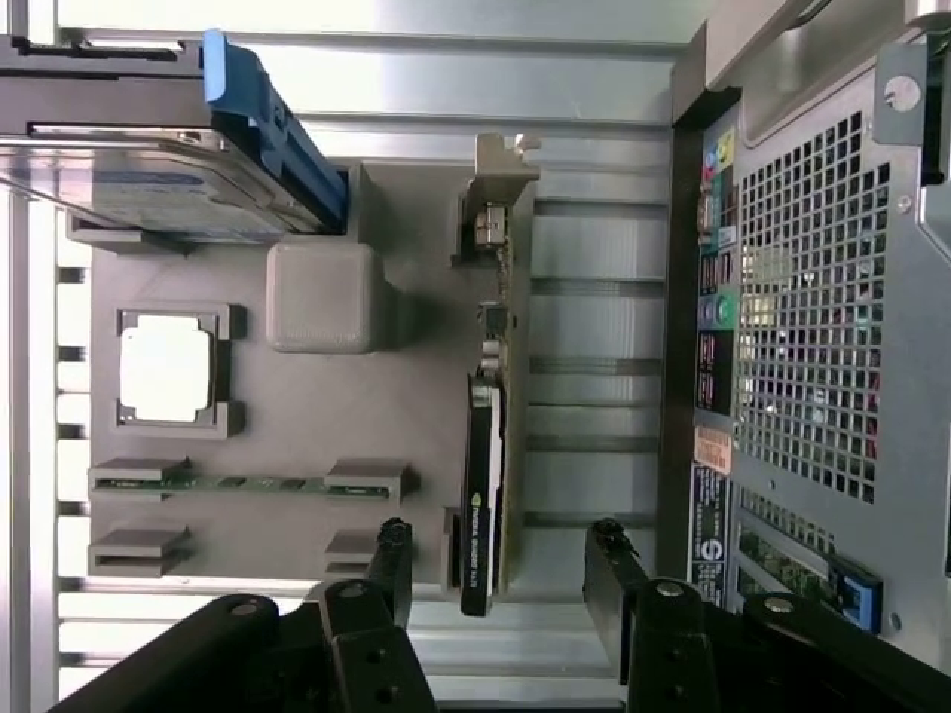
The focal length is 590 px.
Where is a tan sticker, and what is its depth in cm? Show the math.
Location: (711, 444)
Endpoints: (712, 467), (714, 429)
Apparent size = √((714 − 712)² + (467 − 429)²) = 38 px
True size ≈ 1.7 cm
Depth = focal length × true size / apparent size = 590 × 1.7 / 38 = 26.4 cm
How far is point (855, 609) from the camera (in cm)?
15.8
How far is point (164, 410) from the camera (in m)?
0.28
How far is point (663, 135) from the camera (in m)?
0.29
